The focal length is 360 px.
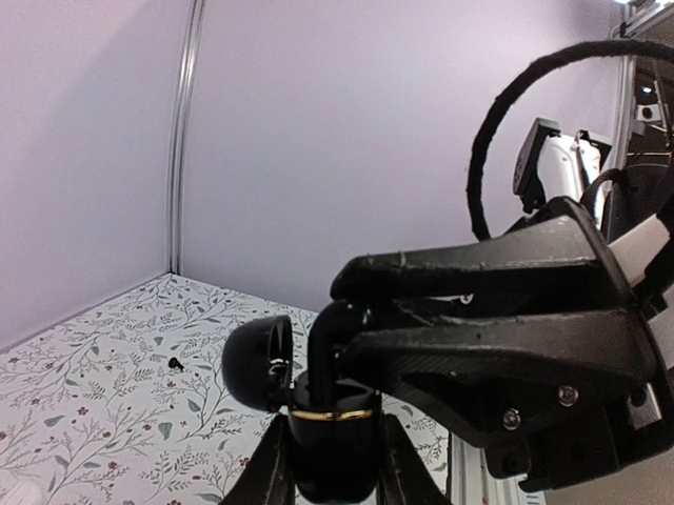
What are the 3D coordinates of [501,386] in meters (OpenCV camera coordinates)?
(0.051, 0.042, 0.096)

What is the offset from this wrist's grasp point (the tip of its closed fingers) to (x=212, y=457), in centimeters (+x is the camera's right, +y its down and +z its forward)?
(-14.4, 19.6, 26.6)

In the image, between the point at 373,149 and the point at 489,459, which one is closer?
the point at 489,459

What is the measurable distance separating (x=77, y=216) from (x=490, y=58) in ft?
2.931

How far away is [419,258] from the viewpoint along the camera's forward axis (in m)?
0.079

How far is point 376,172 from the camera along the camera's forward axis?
74.4cm

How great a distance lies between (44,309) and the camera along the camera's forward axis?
528mm

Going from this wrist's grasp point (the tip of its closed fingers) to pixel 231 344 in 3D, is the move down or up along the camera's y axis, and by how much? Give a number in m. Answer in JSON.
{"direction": "up", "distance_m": 0.030}

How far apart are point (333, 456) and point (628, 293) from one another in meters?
0.097

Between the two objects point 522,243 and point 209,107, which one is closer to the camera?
point 522,243

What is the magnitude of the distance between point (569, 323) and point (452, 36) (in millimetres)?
749

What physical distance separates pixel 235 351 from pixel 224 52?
89.4 cm

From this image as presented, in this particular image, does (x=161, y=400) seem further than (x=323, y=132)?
No

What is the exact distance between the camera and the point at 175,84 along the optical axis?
784 mm

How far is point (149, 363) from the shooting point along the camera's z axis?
508 mm

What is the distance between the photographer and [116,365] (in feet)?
1.572

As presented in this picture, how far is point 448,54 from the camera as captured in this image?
64.5 centimetres

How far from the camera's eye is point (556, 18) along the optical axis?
0.556 meters

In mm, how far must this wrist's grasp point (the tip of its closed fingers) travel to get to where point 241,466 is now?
348

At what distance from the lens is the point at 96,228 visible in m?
0.643

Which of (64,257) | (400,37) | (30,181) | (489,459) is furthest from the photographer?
(400,37)

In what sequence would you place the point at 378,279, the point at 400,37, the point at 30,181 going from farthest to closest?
the point at 400,37 > the point at 30,181 > the point at 378,279

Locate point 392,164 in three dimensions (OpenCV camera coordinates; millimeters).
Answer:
(122, -174, 731)

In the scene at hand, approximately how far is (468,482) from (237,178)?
0.770m

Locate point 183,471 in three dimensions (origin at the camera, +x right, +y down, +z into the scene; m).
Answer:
(-0.170, 0.254, 0.329)

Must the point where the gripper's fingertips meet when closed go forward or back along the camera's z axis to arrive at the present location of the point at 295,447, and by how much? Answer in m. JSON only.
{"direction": "back", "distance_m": 0.023}

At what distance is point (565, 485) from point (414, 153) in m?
0.693
